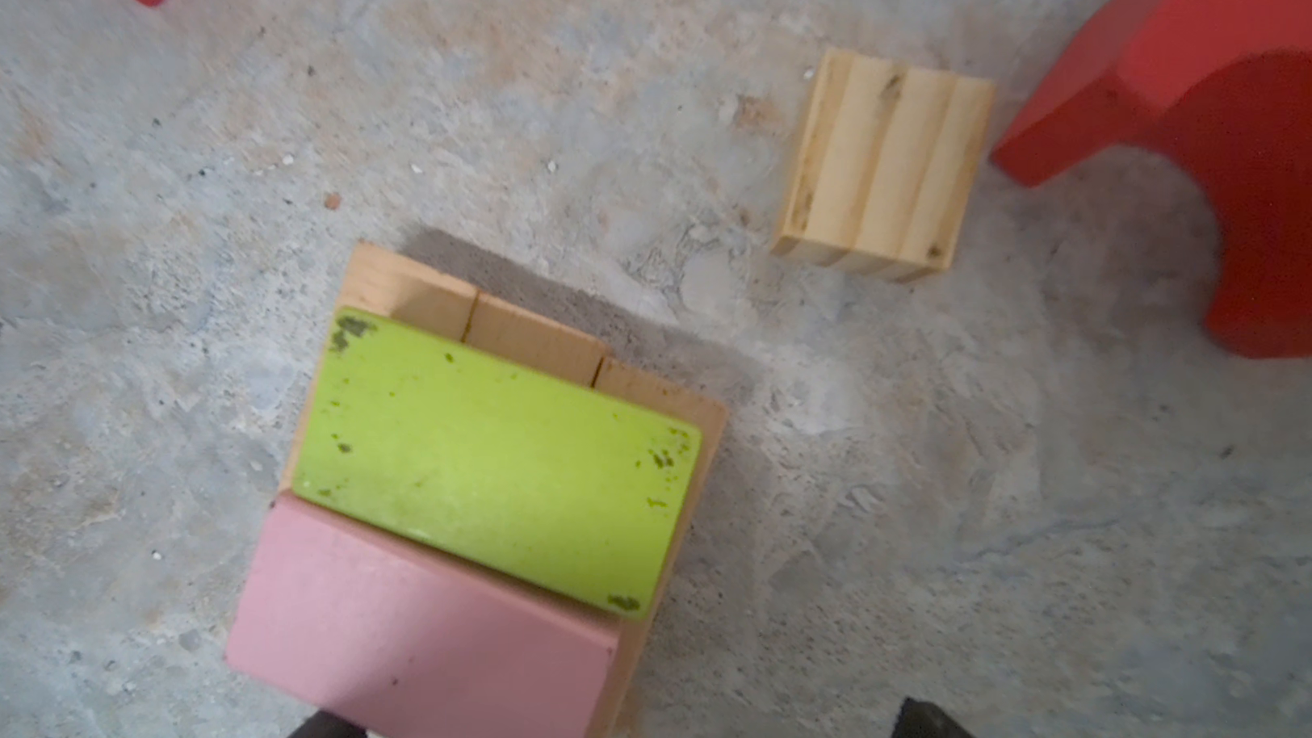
Q1. I'm curious how wide the pink brick at column 440, row 653 is. In centimeters, please. A rough figure will do. Reply in plain English.
A1. My estimate is 3 cm.

Q2. Measure how far the pink brick at column 440, row 653 and the small tan block at column 892, row 128 are from each other. In centimeters, please. A rough figure will do. Reply in plain English.
A2. Roughly 11 cm.

Q3. Width of the lime-green brick at column 484, row 458 greater than 4.1 cm?
A3. no

